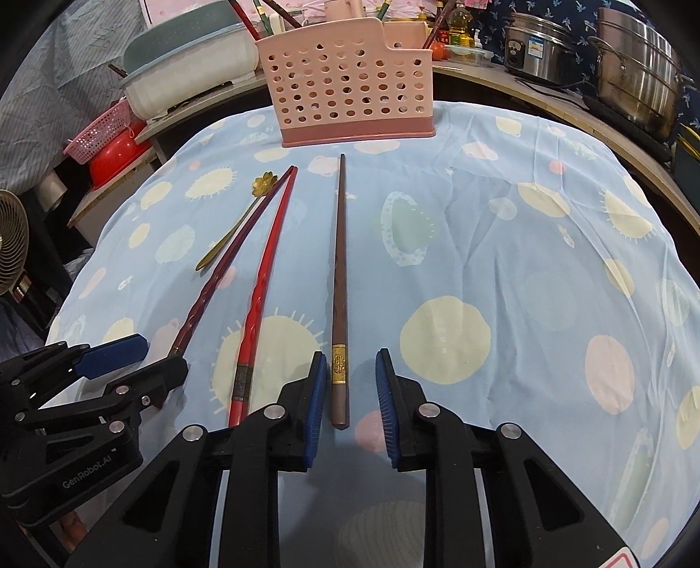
Where along the depth axis is the spot at (532, 120), counting from the camera? 261 mm
Depth estimate for the spot at (292, 339), please. 141 mm
Range to the spot at (346, 517)? 86 mm
